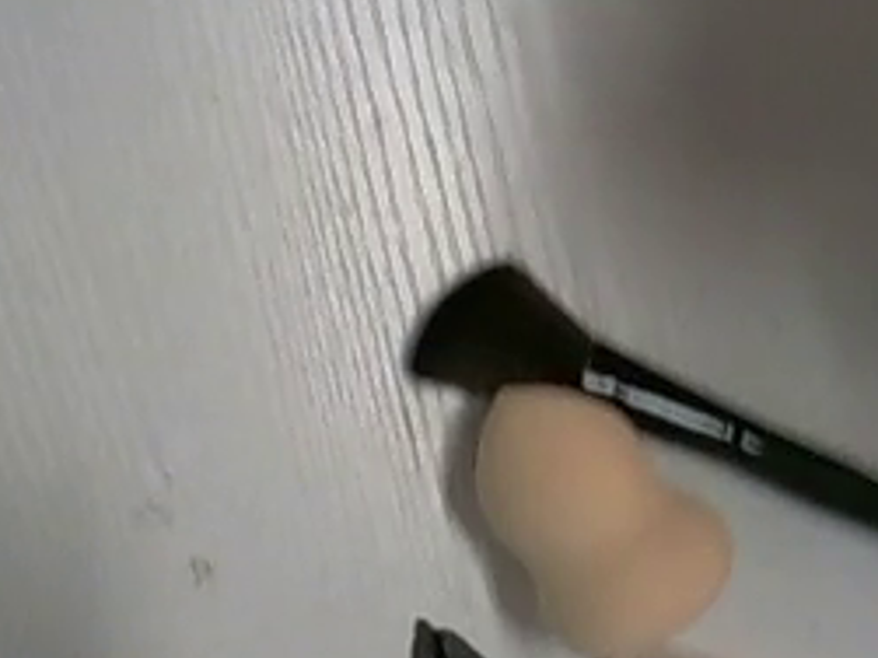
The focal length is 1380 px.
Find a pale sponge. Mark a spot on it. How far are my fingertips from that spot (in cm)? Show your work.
Where the fingertips would meet: at (198, 656), depth ~ 14.9 cm
Pale sponge: at (624, 554), depth ~ 25.9 cm
Ahead = object depth - fingertip depth = 25.9 - 14.9 = 11.0 cm
Right of the fingertips ~ 7.6 cm
Down from the fingertips ~ -0.7 cm
Straight-line distance = sqrt(ahead**2 + right**2 + down**2) = sqrt(11.0**2 + 7.6**2 + (-0.7)**2) = 13.4 cm
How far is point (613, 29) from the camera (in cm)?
27.8
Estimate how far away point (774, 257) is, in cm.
28.7
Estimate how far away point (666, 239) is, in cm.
28.4
